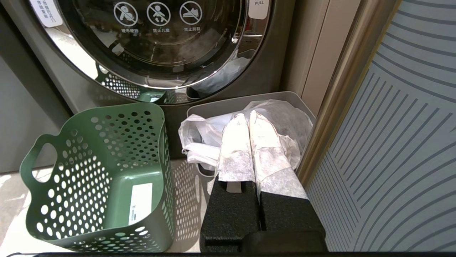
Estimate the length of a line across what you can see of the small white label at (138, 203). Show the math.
True size ~ 7.4 cm
Endpoints: (130, 203), (151, 204)
Size in the image = sqrt((151 - 130)**2 + (204 - 203)**2) = 21 px
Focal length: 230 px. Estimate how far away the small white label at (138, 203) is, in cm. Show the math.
Depth = focal length * true size / size in the image = 230 * 7.4 / 21 = 81.0 cm
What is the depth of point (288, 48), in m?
0.695
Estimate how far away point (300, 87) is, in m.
0.722
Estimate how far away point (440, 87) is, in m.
0.207
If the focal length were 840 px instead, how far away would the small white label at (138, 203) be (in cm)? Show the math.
Depth = focal length * true size / size in the image = 840 * 7.4 / 21 = 296.0 cm
